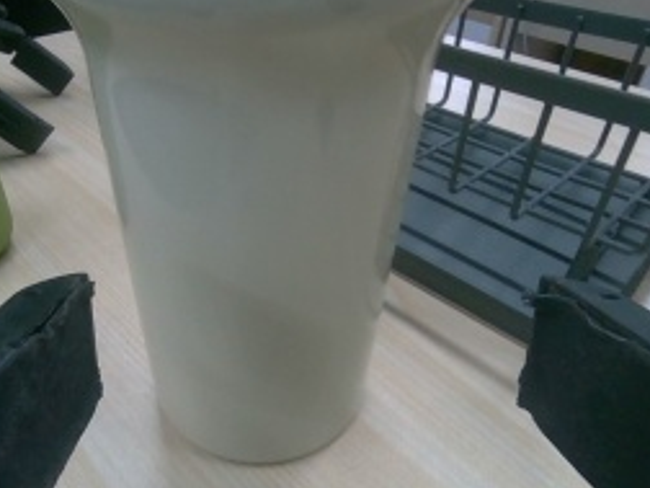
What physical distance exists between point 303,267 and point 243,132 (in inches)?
1.47

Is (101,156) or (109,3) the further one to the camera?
(101,156)

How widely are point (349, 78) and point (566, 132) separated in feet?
1.100

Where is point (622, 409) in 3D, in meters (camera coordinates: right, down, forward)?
(0.039, 0.022, 0.078)

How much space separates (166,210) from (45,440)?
6.0 centimetres

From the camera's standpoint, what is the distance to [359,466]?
0.184 metres

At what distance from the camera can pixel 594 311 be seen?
0.278ft

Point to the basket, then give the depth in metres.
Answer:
(617, 96), 0.177 metres

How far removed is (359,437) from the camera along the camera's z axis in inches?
7.57

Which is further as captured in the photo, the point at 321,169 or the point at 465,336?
the point at 465,336

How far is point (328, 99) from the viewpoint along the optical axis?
0.348ft

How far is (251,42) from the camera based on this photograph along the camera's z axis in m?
0.094

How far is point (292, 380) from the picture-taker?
0.155m

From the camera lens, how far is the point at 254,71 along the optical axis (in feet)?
0.322

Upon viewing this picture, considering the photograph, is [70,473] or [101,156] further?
[101,156]

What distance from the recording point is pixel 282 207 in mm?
119

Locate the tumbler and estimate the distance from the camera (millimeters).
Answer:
(266, 213), 119 millimeters

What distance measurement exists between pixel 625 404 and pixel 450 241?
0.181m

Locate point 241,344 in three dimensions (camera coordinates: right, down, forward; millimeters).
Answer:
(-22, 26, 143)
